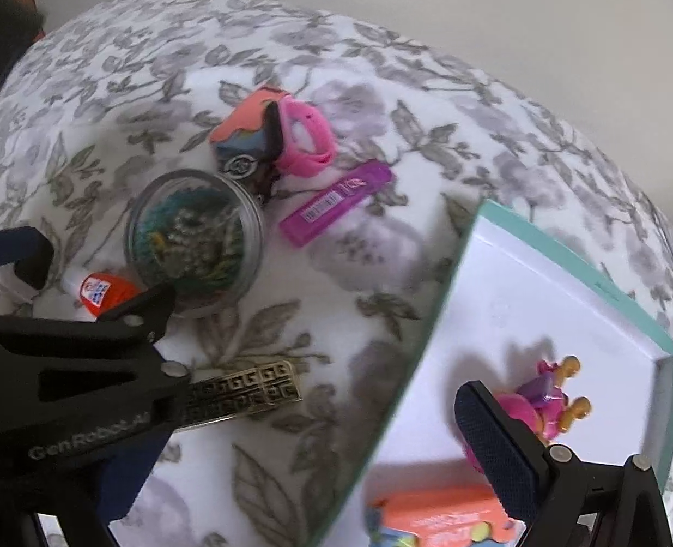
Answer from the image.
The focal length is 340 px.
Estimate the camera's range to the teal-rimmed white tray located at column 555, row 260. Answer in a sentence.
The depth of the teal-rimmed white tray located at column 555, row 260 is 184 millimetres.

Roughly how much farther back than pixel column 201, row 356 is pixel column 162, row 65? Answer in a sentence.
Compared with pixel column 201, row 356, pixel column 162, row 65 is farther from the lens by 112 millimetres.

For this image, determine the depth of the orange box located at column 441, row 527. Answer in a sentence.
From the lens, the orange box located at column 441, row 527 is about 110 millimetres away.

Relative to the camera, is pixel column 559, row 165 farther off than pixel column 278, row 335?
Yes

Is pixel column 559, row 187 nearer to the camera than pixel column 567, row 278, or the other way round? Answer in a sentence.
Between pixel column 567, row 278 and pixel column 559, row 187, the lens is nearest to pixel column 567, row 278.

